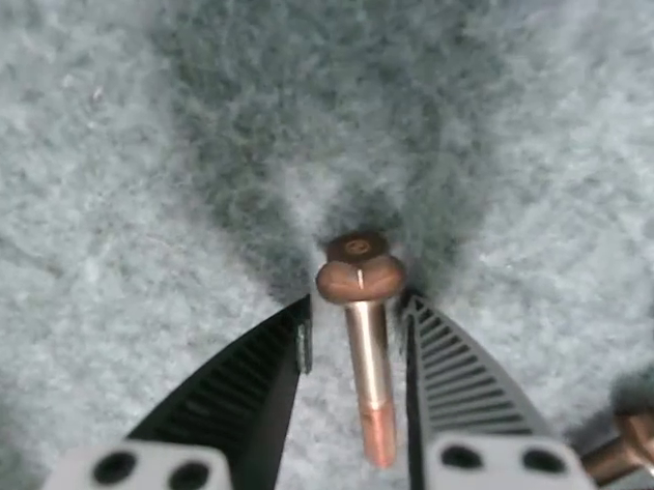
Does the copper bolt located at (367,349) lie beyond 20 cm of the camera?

no

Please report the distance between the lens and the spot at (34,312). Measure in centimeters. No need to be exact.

roughly 12 cm

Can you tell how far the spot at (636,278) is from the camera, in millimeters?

roughly 112 mm

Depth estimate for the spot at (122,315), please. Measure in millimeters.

roughly 124 mm

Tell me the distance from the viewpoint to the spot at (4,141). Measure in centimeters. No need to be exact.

roughly 10 cm

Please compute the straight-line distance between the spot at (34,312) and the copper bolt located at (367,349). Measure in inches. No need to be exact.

roughly 3 in

